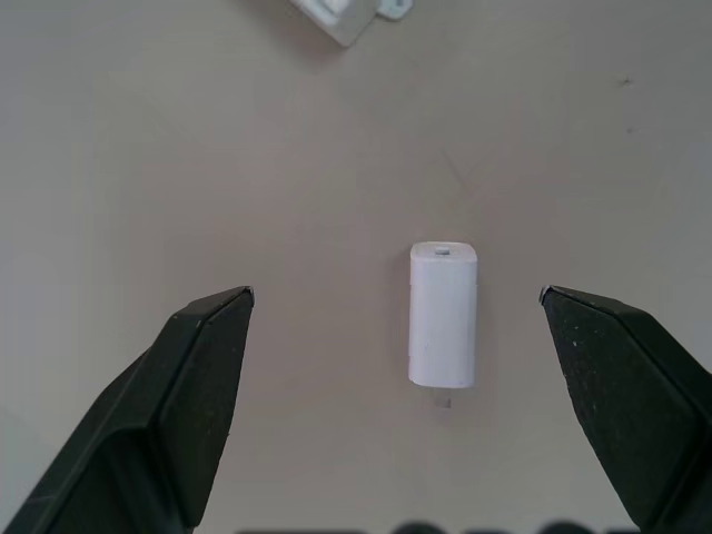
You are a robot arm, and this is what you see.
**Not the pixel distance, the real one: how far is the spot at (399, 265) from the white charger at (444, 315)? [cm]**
3.0 centimeters

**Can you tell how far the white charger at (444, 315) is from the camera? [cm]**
15.1 centimeters

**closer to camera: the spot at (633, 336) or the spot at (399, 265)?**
the spot at (633, 336)

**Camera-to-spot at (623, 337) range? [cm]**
7.3 centimeters

